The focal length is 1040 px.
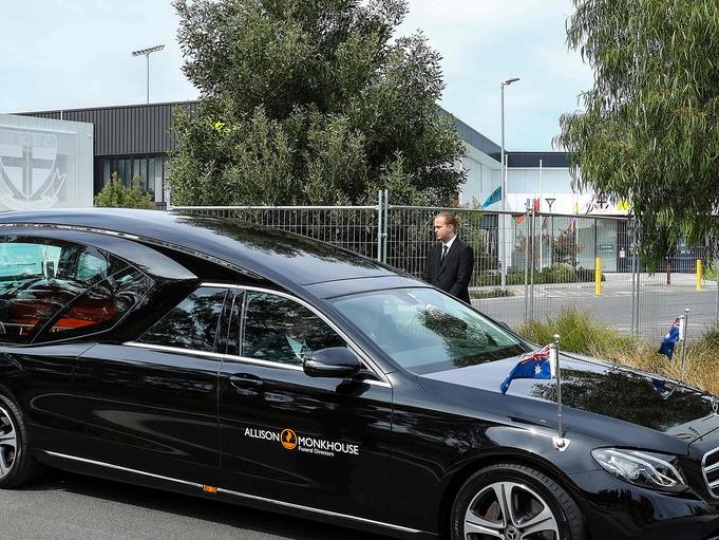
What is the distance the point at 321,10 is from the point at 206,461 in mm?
13916

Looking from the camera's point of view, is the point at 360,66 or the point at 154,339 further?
the point at 360,66

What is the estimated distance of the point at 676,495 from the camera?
4.81 meters

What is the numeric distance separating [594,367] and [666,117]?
433 cm

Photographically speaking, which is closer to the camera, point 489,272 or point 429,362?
point 429,362

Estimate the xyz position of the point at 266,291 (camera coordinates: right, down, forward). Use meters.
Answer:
(-0.53, 0.12, 5.87)

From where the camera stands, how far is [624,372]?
616 cm

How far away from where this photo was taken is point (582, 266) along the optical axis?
44.7 ft

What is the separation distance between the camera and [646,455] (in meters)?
4.85

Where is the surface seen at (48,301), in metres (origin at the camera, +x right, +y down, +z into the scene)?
(-2.03, 0.21, 6.68)

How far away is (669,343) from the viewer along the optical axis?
768 centimetres

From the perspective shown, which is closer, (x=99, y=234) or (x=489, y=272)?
(x=99, y=234)

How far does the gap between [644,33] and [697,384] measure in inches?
133

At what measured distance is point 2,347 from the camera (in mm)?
6734

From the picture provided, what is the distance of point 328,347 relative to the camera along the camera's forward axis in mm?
5582

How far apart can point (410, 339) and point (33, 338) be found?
2544 mm

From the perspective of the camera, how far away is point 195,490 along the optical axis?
5895 mm

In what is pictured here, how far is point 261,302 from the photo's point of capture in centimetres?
587

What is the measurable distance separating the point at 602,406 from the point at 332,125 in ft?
41.0

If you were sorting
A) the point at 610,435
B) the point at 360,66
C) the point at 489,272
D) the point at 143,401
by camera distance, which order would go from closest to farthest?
the point at 610,435
the point at 143,401
the point at 489,272
the point at 360,66

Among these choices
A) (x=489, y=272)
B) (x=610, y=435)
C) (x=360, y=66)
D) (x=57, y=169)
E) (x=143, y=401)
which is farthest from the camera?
(x=57, y=169)

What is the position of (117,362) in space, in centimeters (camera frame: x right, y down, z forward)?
(-145, 56, 616)

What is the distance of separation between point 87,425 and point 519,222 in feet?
25.8
